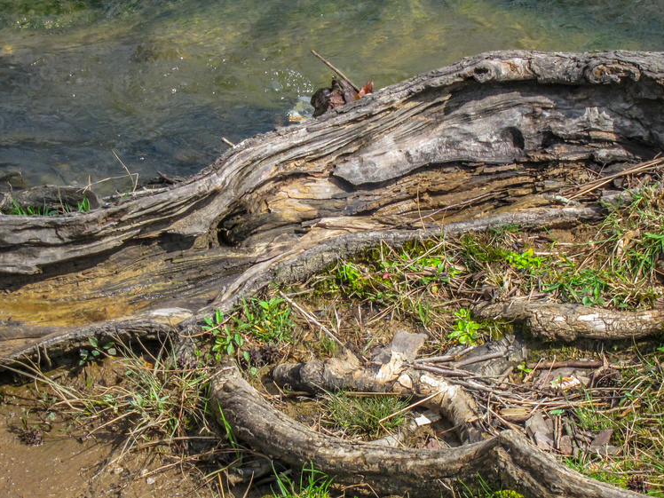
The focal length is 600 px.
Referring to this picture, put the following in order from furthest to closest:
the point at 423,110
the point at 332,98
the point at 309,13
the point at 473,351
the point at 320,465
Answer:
the point at 309,13 > the point at 332,98 > the point at 423,110 > the point at 473,351 > the point at 320,465

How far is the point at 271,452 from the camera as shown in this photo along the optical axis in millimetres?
2921

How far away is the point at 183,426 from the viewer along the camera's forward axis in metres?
3.18

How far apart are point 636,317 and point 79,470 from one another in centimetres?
301

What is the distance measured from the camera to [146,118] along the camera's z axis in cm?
714

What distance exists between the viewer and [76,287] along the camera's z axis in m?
3.75

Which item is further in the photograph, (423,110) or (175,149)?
(175,149)

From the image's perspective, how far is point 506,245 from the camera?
375cm

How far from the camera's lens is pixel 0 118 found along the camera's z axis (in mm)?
7003

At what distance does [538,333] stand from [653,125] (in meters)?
1.91

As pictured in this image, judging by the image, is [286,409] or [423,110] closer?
[286,409]

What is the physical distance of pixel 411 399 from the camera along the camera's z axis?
3126 mm

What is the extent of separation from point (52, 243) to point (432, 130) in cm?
260

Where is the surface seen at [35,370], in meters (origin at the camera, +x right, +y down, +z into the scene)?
(-1.65, 0.68, 3.44)

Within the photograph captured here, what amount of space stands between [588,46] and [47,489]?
7.84 meters

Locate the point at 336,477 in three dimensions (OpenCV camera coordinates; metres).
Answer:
(0.02, 1.05, 2.77)

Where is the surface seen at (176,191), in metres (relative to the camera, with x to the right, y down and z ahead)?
(-0.94, -0.35, 3.68)

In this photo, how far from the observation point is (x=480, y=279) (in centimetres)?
363

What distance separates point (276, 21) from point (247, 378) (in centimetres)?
696

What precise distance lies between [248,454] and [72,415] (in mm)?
1043

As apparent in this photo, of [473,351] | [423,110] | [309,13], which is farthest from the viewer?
[309,13]

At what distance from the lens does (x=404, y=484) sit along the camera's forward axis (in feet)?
8.71
